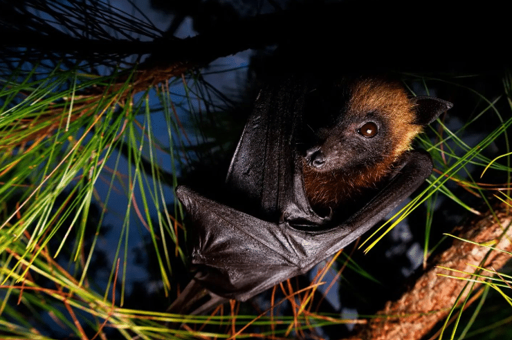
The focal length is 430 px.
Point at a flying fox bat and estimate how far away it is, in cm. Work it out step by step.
Position in the image: (306, 182)
Endpoints: (171, 308), (429, 97)
Size in pixels = sqrt((429 - 171)**2 + (308 - 97)**2) = 333 px
Actual size ~ 21.0 cm
Distance = focal length * actual size / size in pixels = 430 * 21.0 / 333 = 27.1 cm
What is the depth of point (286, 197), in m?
0.270
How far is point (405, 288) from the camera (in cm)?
31.5
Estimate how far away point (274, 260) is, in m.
0.283
